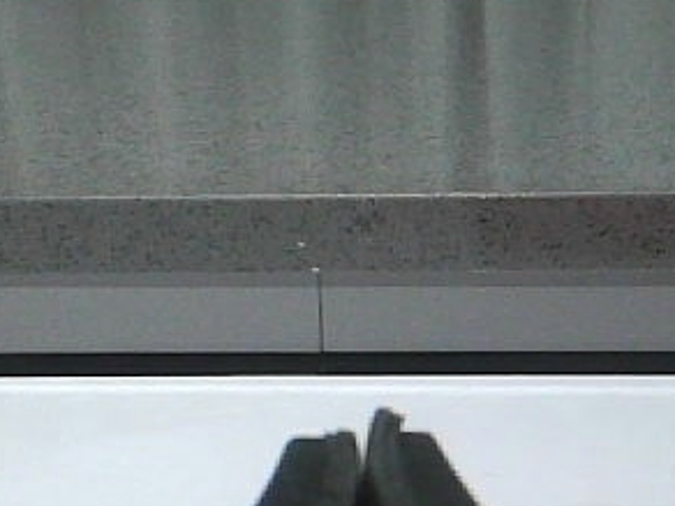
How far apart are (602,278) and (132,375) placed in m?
0.248

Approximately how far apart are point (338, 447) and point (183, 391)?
0.459 m

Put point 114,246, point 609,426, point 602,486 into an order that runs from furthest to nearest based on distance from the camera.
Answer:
point 114,246
point 609,426
point 602,486

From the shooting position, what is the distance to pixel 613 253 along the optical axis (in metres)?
0.539

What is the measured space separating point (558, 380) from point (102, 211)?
0.240m

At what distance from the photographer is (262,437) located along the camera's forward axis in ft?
1.725

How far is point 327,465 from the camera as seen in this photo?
0.112 meters

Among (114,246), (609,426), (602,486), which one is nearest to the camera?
(602,486)

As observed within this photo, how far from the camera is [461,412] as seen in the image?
53.8 cm

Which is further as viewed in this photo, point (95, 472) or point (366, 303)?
point (366, 303)

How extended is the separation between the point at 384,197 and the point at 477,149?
92mm

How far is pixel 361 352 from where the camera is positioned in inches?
23.12

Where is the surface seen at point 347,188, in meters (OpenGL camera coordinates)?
(0.005, 0.032, -0.553)

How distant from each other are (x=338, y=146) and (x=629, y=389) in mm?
202

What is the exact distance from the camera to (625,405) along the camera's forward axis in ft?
1.768

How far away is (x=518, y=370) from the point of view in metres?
0.582

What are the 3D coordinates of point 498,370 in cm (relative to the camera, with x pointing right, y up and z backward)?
(8.3, -6.1, -58.3)

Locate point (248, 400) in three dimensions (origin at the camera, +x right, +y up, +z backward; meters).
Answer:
(-0.044, -0.073, -0.558)

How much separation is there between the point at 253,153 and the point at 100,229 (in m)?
0.100

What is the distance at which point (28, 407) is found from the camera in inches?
21.99

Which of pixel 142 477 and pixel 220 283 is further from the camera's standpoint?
pixel 220 283

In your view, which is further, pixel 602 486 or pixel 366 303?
pixel 366 303

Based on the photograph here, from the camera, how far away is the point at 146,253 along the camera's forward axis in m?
0.559
